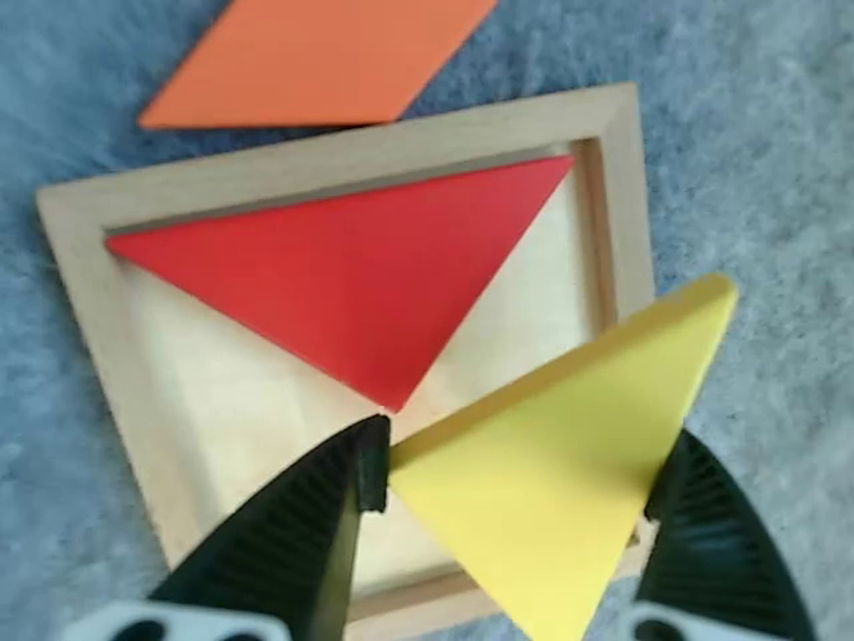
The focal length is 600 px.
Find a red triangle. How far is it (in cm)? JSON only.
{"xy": [360, 281], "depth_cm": 12.4}
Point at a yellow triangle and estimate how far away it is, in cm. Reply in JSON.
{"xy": [529, 481], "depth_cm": 10.7}
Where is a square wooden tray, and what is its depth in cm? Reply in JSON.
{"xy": [215, 407], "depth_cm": 13.2}
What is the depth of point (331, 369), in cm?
12.8
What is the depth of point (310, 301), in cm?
12.3
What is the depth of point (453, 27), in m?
0.116
